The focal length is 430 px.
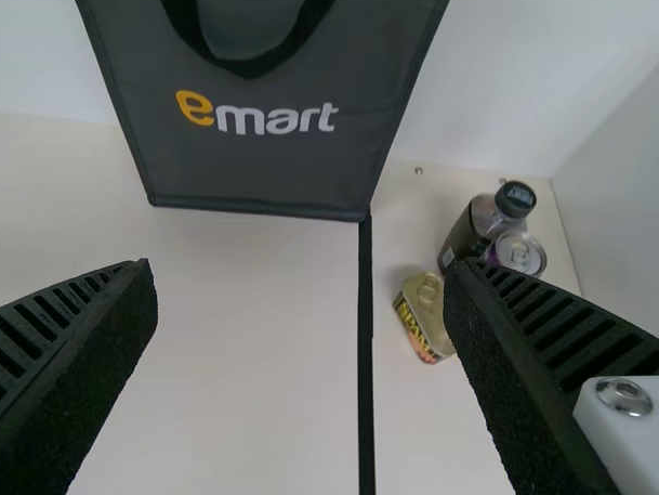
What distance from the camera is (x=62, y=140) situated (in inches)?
23.38

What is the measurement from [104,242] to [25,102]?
0.253m

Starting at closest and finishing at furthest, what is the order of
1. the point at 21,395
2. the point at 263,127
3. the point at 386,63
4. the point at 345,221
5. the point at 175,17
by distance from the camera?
the point at 21,395
the point at 175,17
the point at 386,63
the point at 263,127
the point at 345,221

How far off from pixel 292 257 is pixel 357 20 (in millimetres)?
309

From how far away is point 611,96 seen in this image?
55.5cm

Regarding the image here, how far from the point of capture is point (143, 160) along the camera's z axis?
1.603 feet

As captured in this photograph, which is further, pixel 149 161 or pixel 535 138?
pixel 535 138

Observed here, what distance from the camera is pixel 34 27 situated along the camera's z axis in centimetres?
49.2

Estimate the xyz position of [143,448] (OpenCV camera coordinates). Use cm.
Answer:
(-18.6, 20.1, 42.4)

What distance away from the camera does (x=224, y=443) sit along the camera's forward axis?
43.7 cm

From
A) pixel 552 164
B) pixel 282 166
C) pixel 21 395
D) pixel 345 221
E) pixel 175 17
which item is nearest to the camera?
pixel 21 395

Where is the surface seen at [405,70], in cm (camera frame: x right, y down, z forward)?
(6.7, -15.5, 37.0)

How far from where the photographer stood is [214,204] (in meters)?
0.560

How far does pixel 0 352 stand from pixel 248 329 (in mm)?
433

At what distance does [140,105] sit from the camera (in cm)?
40.6

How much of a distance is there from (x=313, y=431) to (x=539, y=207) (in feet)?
1.579

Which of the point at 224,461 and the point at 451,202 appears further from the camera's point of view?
the point at 451,202

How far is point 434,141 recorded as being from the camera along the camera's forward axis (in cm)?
63.6

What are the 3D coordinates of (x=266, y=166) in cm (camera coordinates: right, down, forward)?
(-7.0, -9.1, 47.7)

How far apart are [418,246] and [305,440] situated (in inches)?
11.47

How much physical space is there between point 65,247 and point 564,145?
704 millimetres

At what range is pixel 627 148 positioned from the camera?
0.544 meters
